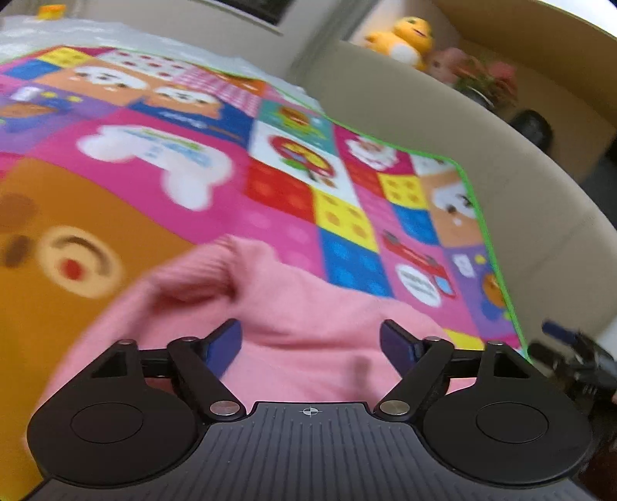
The depth at pixel column 353, row 241 is 35 cm.
The range from the camera to pixel column 182, row 21 is 133 cm.
Seen from the camera, pixel column 218, row 31 lies at a depth of 149 cm.
In the real scene, pixel column 369, row 118 and pixel column 353, row 241 are separated by 66 cm, point to point.
The camera sees pixel column 166, row 354 at a depth of 9 cm.
Pixel column 413, row 301 appears at a camera distance of 33 cm.
The picture puts pixel column 369, row 118 at a depth of 84 cm.
Pixel column 177, row 177 lies at roughly 23 cm from the camera.
